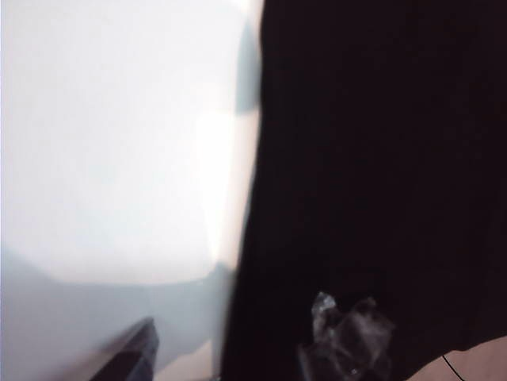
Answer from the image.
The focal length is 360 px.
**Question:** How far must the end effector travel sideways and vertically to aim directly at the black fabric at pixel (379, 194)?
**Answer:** right: 5.4 cm, then up: 1.1 cm

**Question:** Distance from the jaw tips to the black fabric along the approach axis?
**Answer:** 5.6 cm

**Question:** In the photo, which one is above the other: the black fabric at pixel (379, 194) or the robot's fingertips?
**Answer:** the black fabric at pixel (379, 194)

